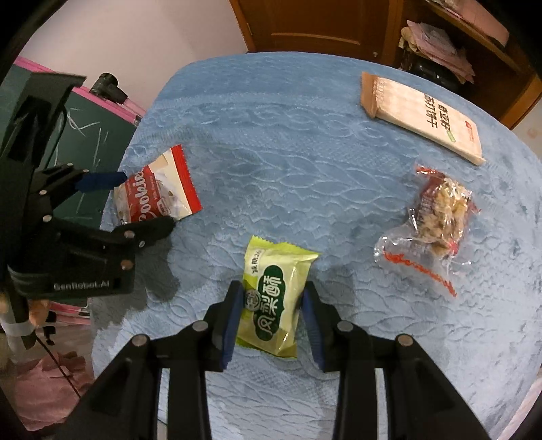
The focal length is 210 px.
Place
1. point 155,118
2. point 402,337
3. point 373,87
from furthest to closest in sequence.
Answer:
point 155,118 → point 373,87 → point 402,337

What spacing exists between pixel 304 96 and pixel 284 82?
0.03 m

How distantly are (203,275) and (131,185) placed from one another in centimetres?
10.8

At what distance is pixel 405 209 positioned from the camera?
0.12 m

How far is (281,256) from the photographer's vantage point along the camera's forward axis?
0.384 feet

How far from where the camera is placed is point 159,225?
0.14 meters

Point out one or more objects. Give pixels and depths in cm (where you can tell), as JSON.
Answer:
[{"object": "cookie bag", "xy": [159, 196], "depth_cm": 15.0}, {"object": "clear-wrapped nut snack", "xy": [437, 216]}, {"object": "table", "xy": [288, 152], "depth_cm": 14.4}, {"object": "green pastry packet", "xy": [274, 298], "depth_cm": 11.4}, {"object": "brown biscuit box", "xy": [423, 118], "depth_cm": 11.6}]

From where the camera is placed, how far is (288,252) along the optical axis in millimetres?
119

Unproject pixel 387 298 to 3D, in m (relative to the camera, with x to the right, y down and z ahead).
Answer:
(0.075, 0.042, 0.114)

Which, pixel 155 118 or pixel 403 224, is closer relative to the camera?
pixel 403 224

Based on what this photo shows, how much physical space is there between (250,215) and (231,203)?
0.02 meters

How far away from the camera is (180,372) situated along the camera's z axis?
53 mm

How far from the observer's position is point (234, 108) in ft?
0.53

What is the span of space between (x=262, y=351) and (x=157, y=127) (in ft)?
0.78

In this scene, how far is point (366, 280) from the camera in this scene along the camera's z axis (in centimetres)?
12.0

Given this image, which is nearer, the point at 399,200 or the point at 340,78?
the point at 399,200

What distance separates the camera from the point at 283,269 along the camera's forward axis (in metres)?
0.12

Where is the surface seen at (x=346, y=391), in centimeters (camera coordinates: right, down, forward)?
(2.2, 4.8, 4.6)
